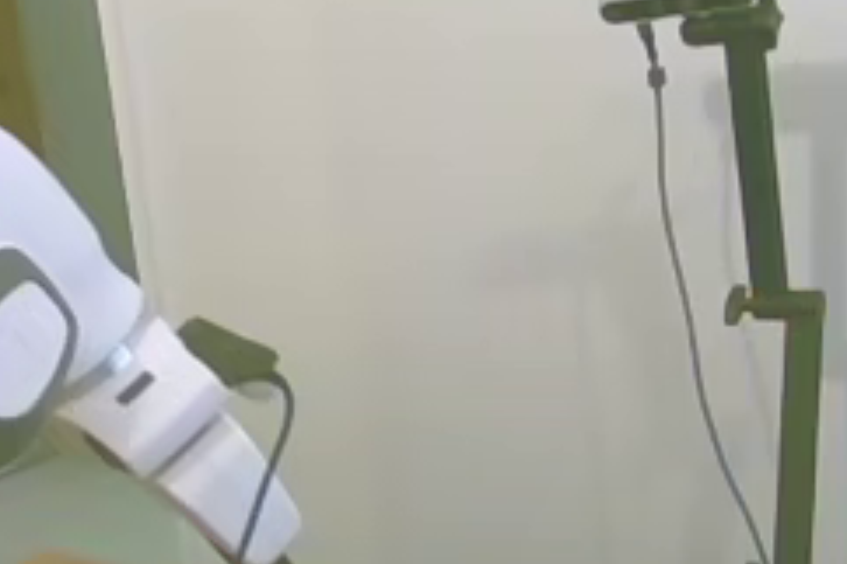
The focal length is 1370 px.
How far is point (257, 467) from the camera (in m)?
0.681
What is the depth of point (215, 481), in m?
0.674
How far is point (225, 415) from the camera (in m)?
0.681
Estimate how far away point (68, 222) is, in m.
0.675
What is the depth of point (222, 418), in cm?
68.1
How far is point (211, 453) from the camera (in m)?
0.675
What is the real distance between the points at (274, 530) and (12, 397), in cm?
15.6
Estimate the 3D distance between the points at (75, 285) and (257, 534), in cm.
15.3
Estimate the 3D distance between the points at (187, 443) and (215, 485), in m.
0.025
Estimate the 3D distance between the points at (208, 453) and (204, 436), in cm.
0.9
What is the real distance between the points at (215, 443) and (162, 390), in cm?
3.7
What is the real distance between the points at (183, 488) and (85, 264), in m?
0.121
